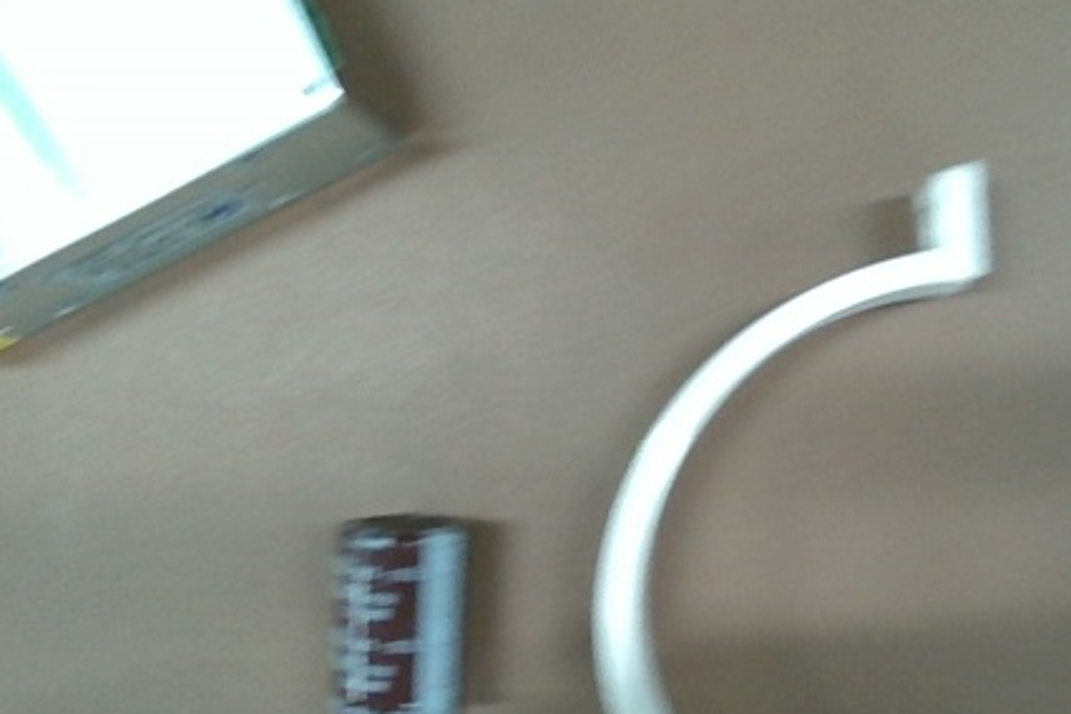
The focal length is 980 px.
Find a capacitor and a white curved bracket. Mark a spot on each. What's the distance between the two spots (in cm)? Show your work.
Capacitor: at (400, 622), depth ≈ 21.9 cm
White curved bracket: at (629, 629), depth ≈ 21.9 cm
Offset in the image plane ≈ 5.1 cm
Depth offset = 21.9 − 21.9 = 0.0 cm
Total distance = √(offset in the image plane² + depth offset²) = √(5.1² + 0.0²) = 5.1 cm
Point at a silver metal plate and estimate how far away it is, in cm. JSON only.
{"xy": [59, 76], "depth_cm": 20.7}
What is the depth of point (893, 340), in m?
0.235
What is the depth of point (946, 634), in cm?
23.7
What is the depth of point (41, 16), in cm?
20.7
